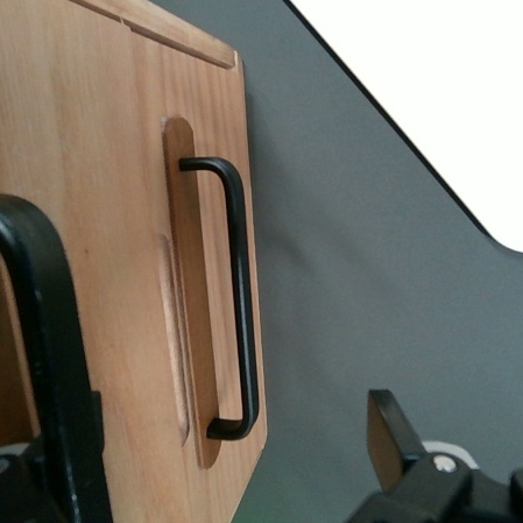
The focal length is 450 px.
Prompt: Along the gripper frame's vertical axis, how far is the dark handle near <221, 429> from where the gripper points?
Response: 7.4 cm down

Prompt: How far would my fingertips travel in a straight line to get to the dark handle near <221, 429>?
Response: about 13.3 cm

